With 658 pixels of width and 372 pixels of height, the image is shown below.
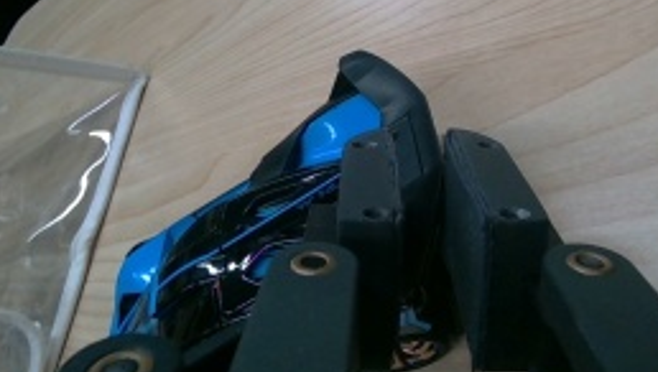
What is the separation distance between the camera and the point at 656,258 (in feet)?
0.330

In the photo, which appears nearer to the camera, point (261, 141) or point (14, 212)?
point (261, 141)

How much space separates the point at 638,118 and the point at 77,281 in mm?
250

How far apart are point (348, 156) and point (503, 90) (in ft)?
0.224

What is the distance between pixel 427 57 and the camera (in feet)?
0.545

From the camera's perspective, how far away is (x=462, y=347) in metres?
0.110

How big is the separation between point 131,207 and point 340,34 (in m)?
0.136

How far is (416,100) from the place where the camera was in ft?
0.370

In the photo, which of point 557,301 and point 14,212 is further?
point 14,212

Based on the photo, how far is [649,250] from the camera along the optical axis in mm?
102

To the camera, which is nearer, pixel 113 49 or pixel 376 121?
pixel 376 121

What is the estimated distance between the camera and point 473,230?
0.080 m

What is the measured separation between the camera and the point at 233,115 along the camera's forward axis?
0.237 meters

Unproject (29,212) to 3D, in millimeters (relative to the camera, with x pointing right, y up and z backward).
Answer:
(-191, -16, -373)

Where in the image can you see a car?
[256,220]

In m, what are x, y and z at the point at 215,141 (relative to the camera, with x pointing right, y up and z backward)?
(-0.048, 0.019, -0.239)

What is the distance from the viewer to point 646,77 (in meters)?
0.114

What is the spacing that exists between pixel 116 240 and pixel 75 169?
0.097 meters
